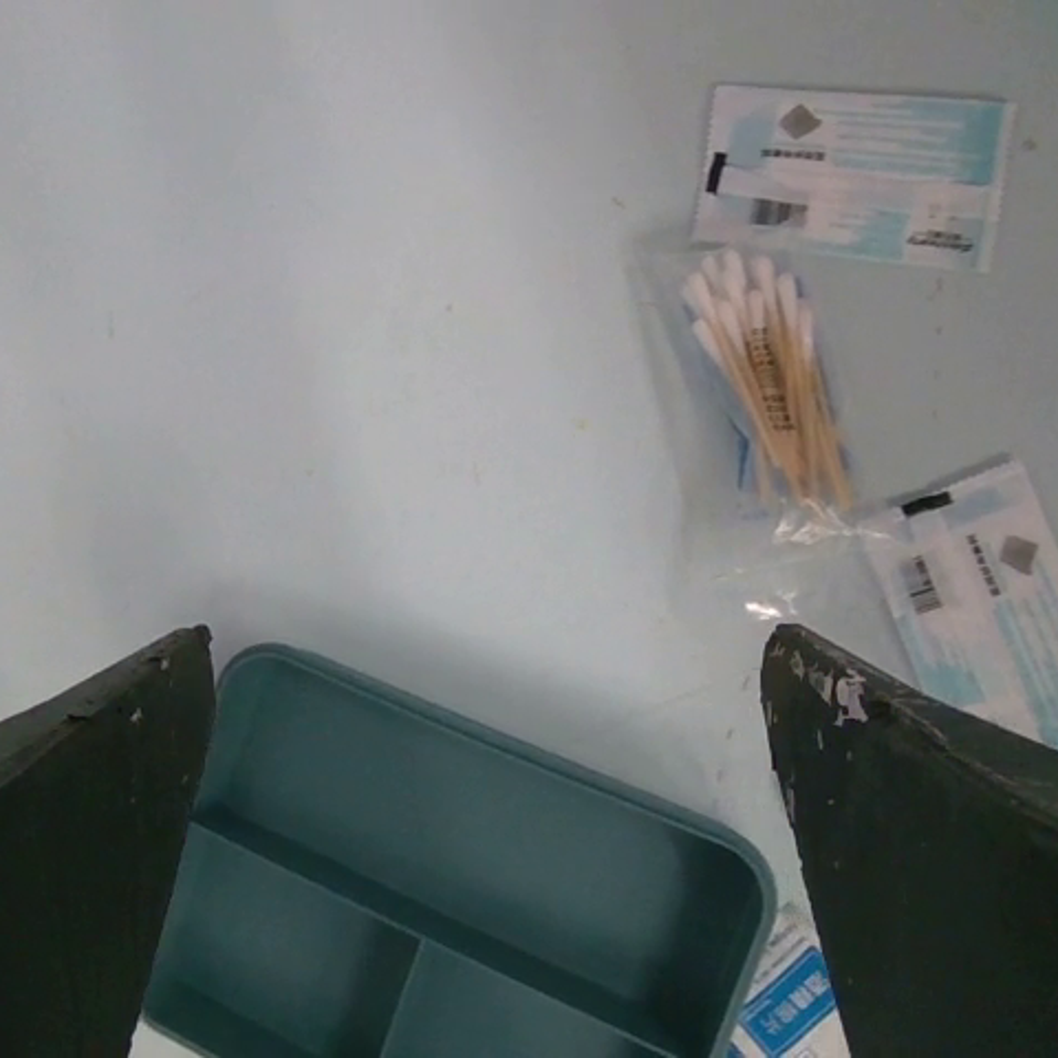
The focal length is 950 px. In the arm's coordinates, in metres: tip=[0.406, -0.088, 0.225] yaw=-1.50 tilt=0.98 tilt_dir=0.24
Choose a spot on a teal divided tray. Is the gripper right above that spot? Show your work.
Teal divided tray: at (450, 902)
Spot straight below the gripper: (625, 628)
Gap right in the image ≈ -0.067 m
Gap up in the image ≈ -0.105 m
Image right, in the arm's axes = (cos(yaw), sin(yaw)) = (cos(-1.50), sin(-1.50)) = (0.071, -0.997)
Image up, in the arm's axes = (-sin(yaw), cos(yaw)) = (0.997, 0.071)
Move = gap right × image right + gap up × image up = -0.067 × (0.071, -0.997) + (-0.105) × (0.997, 0.071) = (-0.109, 0.059) m
New position = tip + move = (0.406, -0.088) + (-0.109, 0.059) = (0.297, -0.029) m
Distance to move = √((-0.109)² + 0.059²) = 0.124 m
Lined up (within 0.02 m)? 0.124 ≥ 0.02, so no
